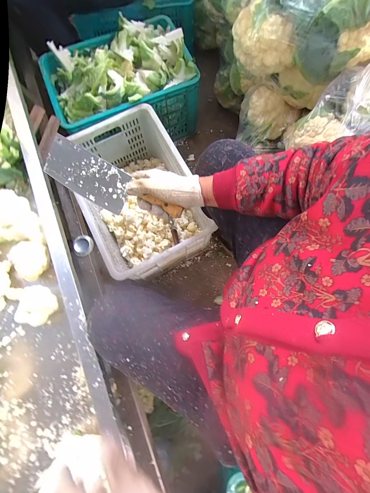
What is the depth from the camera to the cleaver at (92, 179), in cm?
46.9
